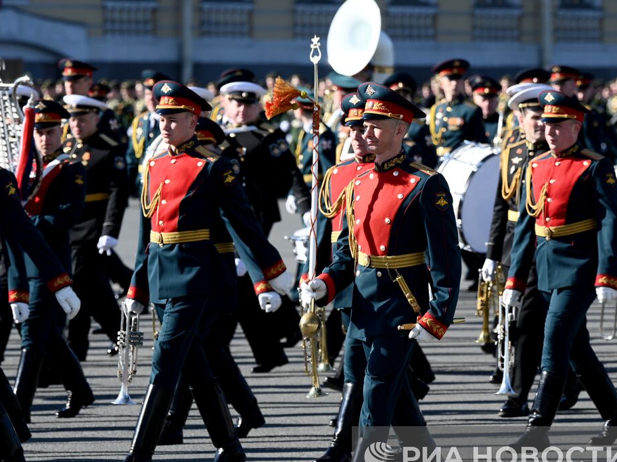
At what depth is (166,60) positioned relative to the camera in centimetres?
6561

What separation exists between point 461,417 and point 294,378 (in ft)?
10.1

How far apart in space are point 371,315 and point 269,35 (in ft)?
176

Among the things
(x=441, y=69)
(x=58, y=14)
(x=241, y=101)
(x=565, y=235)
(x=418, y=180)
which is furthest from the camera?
(x=58, y=14)

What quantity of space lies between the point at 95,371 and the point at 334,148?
3.08 metres

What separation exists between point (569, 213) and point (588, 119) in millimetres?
9013

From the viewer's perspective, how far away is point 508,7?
7123 centimetres

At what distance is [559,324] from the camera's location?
1686 cm

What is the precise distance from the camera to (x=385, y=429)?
45.0 feet

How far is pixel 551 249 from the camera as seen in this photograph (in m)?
17.3

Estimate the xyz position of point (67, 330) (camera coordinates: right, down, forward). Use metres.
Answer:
(-1.70, 0.71, 25.33)

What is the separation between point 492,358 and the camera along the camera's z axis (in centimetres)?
2366

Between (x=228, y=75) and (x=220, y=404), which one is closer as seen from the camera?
(x=220, y=404)

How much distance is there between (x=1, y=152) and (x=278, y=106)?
14.3 feet

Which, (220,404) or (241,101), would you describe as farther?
(241,101)

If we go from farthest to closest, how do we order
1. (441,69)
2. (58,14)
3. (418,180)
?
(58,14), (441,69), (418,180)

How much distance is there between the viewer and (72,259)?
72.4ft

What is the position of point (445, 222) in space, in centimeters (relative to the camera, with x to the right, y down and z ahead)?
(53, -3, 1394)

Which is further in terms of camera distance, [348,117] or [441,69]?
[441,69]

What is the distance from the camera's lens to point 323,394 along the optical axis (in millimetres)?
20668

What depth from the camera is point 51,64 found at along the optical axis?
62.5m

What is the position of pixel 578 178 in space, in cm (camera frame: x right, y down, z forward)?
(131, -25, 1731)

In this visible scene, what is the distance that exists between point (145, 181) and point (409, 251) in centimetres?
243
